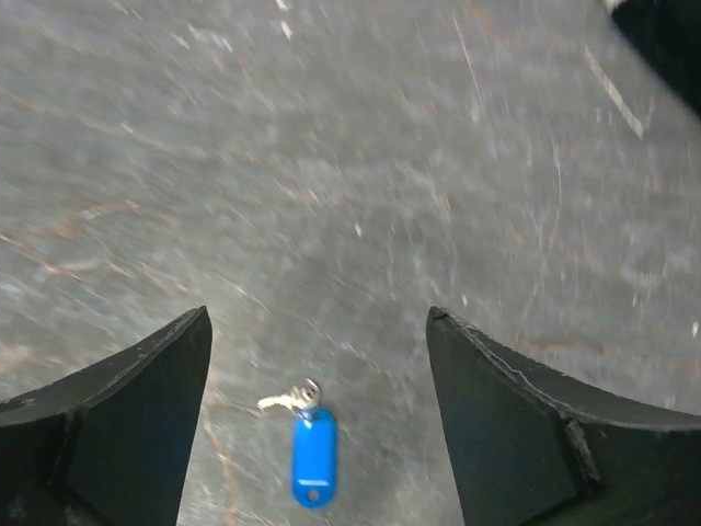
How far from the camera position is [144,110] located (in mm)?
308

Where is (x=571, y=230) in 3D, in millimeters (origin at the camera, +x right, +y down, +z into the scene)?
(128, -19, 283)

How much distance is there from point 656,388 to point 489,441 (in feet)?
0.69

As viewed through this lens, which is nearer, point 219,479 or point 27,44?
point 219,479

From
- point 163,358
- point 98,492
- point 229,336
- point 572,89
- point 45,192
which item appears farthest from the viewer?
point 572,89

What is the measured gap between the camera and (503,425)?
8.8 cm

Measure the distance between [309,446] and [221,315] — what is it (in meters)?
0.09

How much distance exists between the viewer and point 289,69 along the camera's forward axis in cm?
31.8

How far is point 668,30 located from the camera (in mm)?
293

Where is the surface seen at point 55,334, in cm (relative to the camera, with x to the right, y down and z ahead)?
(-17.0, 4.1, 26.2)

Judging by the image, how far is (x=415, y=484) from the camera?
24.0 cm

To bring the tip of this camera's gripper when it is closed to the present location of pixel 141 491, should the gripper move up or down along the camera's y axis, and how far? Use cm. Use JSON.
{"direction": "down", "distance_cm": 2.8}

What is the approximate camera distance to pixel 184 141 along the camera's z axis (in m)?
0.30

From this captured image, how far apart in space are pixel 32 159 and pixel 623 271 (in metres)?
0.37

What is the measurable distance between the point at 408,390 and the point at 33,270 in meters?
0.23

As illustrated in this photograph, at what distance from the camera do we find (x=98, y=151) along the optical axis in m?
0.30

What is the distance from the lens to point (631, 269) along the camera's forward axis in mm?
276

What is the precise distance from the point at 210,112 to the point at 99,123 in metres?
0.08

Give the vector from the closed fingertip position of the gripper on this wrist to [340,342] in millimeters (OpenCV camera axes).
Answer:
(4, 26, 112)

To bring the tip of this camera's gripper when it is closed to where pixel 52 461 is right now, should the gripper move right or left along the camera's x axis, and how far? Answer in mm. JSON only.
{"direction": "left", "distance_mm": 29}

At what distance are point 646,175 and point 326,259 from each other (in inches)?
7.83

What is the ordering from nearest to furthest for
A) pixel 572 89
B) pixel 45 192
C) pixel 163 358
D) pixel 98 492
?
pixel 98 492, pixel 163 358, pixel 45 192, pixel 572 89

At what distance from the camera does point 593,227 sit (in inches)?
11.15

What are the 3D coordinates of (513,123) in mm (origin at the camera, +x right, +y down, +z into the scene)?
(102, -88, 305)

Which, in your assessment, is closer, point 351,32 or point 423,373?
point 423,373

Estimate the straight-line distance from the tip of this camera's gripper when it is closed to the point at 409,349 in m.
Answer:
0.12

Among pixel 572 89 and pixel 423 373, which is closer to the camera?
pixel 423 373
